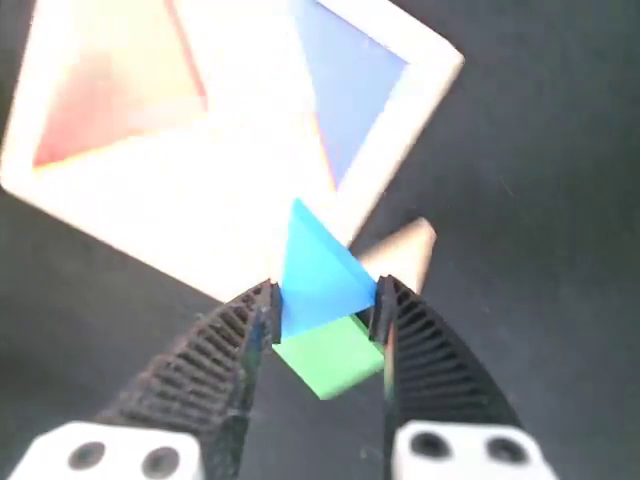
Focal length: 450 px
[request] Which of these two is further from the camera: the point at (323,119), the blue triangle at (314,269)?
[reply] The point at (323,119)
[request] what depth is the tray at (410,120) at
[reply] About 163 mm
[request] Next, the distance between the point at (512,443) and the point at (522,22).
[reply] About 142 mm
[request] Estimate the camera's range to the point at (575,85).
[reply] About 167 mm
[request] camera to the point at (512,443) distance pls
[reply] About 77 mm
